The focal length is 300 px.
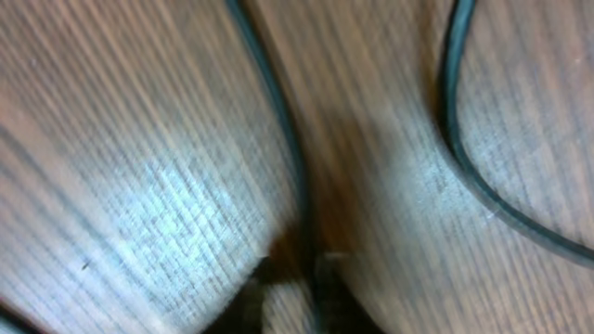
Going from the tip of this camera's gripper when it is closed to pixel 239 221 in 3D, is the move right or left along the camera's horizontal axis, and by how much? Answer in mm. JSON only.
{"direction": "left", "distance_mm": 17}

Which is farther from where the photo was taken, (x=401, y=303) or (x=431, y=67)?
(x=401, y=303)

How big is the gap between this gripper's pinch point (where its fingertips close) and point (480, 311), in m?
0.06

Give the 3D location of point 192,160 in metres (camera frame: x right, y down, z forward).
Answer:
(-0.031, -0.002, 0.089)

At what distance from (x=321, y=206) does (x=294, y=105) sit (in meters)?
0.03

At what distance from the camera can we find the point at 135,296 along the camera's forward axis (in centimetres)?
10.5

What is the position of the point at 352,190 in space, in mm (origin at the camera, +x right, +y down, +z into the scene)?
(16, 7, 88)

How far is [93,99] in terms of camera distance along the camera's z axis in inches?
3.39

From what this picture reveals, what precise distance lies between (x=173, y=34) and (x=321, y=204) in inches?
2.44

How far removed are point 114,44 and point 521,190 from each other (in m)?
0.12

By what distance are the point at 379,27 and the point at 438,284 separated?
0.08 m

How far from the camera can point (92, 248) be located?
0.10 metres

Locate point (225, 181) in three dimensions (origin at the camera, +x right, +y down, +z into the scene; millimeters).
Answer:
(-22, 4, 90)

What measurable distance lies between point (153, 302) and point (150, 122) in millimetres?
64

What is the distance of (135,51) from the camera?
3.20 inches

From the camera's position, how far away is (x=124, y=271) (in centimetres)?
10.3

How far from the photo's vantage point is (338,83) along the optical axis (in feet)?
0.26

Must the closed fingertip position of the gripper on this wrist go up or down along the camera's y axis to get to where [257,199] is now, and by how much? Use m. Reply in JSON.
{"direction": "up", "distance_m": 0.024}

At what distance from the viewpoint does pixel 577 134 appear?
0.258ft

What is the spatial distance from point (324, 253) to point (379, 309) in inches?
1.09

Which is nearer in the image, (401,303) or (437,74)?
(437,74)

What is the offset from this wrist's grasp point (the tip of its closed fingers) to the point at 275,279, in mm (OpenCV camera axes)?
(-7, 3, 3)

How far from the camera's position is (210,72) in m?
0.08

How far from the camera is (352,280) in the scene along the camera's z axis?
0.317 feet
